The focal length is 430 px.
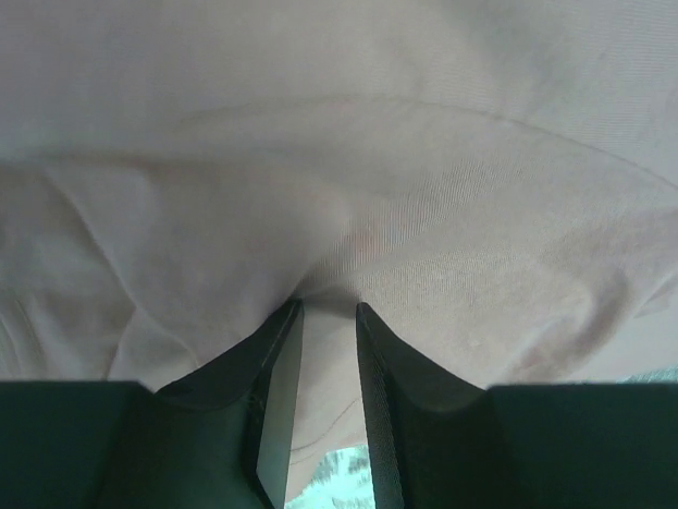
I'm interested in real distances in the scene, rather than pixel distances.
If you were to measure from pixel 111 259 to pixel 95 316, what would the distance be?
0.080ft

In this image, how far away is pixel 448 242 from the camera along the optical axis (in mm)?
152

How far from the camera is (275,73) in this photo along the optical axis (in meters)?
0.100

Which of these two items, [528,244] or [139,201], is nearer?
[139,201]

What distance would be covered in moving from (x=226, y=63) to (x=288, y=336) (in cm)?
6.8

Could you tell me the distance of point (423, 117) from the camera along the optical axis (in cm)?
11.9

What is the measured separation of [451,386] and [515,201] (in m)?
0.093

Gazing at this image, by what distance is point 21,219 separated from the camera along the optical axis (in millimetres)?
110

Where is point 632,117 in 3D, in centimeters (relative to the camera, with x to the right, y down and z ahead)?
(9.5, -4.4, 13.9)

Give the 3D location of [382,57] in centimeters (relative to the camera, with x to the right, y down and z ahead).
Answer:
(1.1, -4.9, 10.6)

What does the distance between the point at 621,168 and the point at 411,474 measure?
14.5 centimetres

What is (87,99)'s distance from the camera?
93 millimetres

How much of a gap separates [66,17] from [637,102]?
157 mm

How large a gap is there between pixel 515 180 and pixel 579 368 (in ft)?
0.499

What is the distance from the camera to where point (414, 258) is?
15.3cm

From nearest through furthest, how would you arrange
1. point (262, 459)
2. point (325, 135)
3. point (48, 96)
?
point (262, 459), point (48, 96), point (325, 135)

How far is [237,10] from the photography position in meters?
0.090

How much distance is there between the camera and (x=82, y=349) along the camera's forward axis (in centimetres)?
13.9

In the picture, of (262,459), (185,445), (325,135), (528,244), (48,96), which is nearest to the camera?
(185,445)

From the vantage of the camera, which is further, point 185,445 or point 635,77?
point 635,77

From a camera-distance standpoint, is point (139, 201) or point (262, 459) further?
point (139, 201)

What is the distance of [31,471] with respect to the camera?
1.14 inches

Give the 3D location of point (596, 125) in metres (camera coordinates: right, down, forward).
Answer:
(0.083, -0.041, 0.138)
